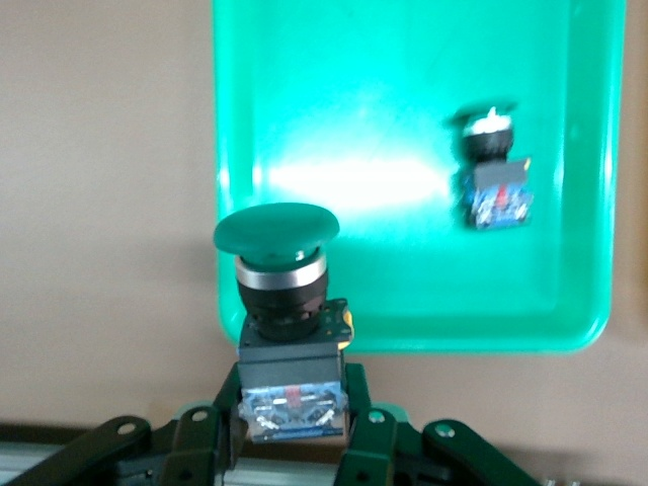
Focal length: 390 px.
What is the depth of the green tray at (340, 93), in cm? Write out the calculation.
Physical size ≈ 25.2 cm
Edge pixels: (217, 176), (615, 176)
Size in the image = 615 − 217 = 398 px
Distance from the camera = focal length × physical size / size in the image = 390 × 25.2 / 398 = 24.7 cm
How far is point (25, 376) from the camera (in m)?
0.286
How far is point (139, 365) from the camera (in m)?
0.283
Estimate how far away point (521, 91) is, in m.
0.265
